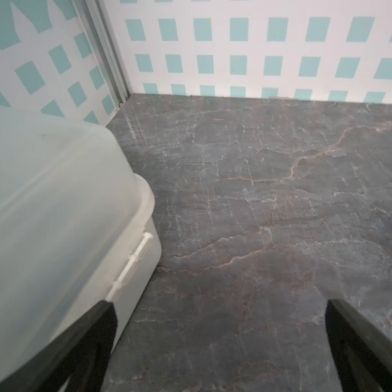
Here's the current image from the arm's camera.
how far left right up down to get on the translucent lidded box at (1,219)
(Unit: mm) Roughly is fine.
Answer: left by 81 millimeters and up by 41 millimeters
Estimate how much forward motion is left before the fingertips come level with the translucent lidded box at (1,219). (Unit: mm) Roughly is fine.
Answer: around 7 millimeters
